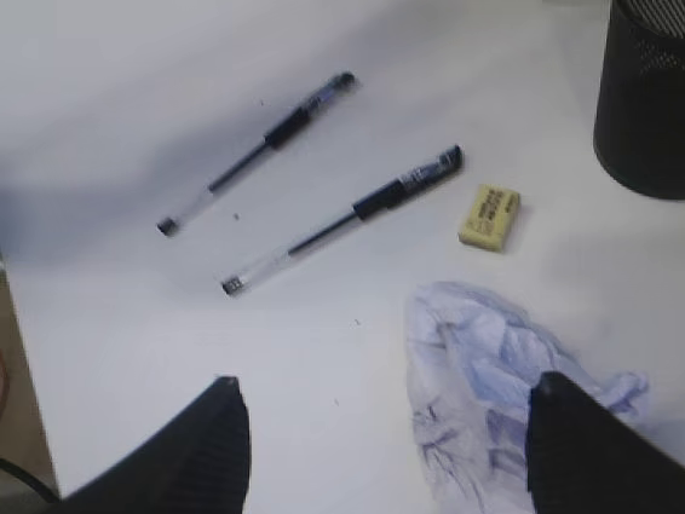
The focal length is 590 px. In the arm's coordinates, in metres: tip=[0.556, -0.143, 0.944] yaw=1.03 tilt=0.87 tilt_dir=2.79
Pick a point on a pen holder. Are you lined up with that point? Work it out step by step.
Pen holder: pixel (684, 123)
Going straight down, the gripper lands at: (456, 463)
Error right in the picture: about 0.106 m
Error up in the picture: about 0.126 m
Picture right, in the arm's axes = (cos(yaw), sin(yaw)) = (cos(1.03), sin(1.03)) = (0.515, 0.857)
Picture up, in the arm's axes = (-sin(yaw), cos(yaw)) = (-0.857, 0.515)
Move = error right * picture right + error up * picture up = 0.106 * (0.515, 0.857) + 0.126 * (-0.857, 0.515) = (-0.053, 0.156) m
New position = tip + move = (0.556, -0.143) + (-0.053, 0.156) = (0.503, 0.013) m
Length of the move = sqrt((-0.053)^2 + 0.156^2) = 0.165 m
Lined up (within 0.02 m)? 0.165 >= 0.02, so no
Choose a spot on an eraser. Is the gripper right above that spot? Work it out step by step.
Eraser: pixel (485, 229)
Going straight down, the gripper lands at: (456, 463)
Error right in the picture: about 0.021 m
Error up in the picture: about 0.112 m
Picture right, in the arm's axes = (cos(yaw), sin(yaw)) = (cos(1.03), sin(1.03)) = (0.515, 0.857)
Picture up, in the arm's axes = (-sin(yaw), cos(yaw)) = (-0.857, 0.515)
Move = error right * picture right + error up * picture up = 0.021 * (0.515, 0.857) + 0.112 * (-0.857, 0.515) = (-0.085, 0.076) m
New position = tip + move = (0.556, -0.143) + (-0.085, 0.076) = (0.471, -0.067) m
Length of the move = sqrt((-0.085)^2 + 0.076^2) = 0.114 m
Lined up (within 0.02 m)? 0.114 >= 0.02, so no
